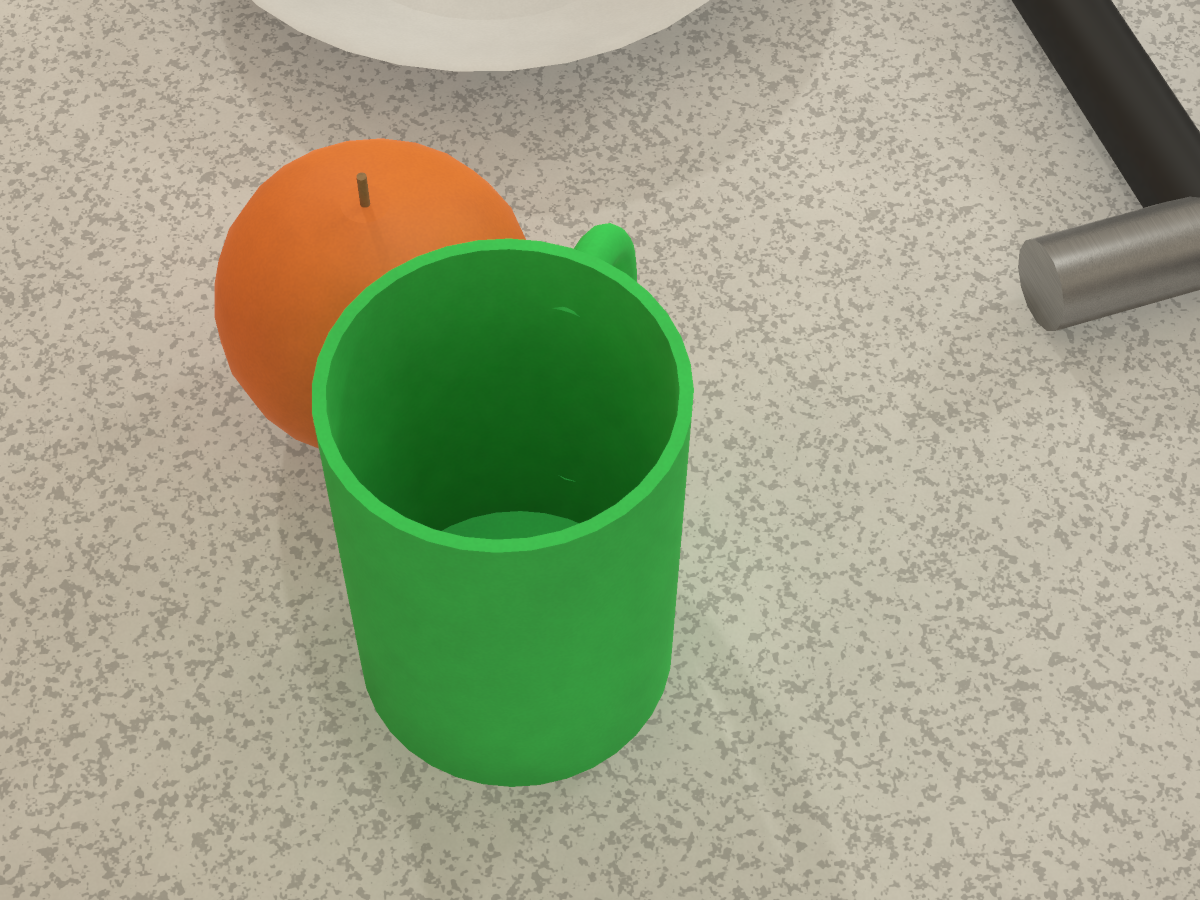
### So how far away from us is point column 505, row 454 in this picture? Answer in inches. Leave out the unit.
20.1

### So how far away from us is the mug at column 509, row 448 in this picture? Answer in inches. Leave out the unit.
20.1

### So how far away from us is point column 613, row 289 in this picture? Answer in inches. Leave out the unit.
17.4

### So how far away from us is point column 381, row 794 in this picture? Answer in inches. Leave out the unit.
19.5

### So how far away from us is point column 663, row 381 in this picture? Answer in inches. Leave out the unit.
17.5

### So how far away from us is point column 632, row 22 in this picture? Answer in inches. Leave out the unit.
24.1

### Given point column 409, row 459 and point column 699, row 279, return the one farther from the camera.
point column 699, row 279

